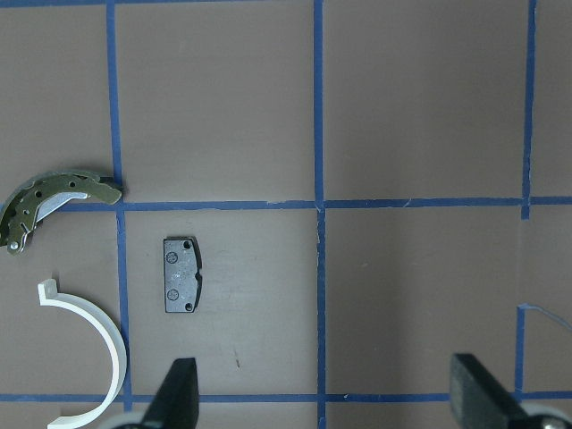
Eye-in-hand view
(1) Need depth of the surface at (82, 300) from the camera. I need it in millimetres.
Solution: Estimated at 498 millimetres.
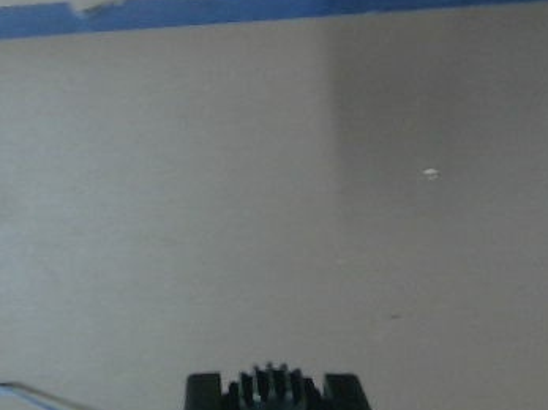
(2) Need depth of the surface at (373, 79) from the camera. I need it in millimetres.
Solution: Estimated at 234 millimetres.
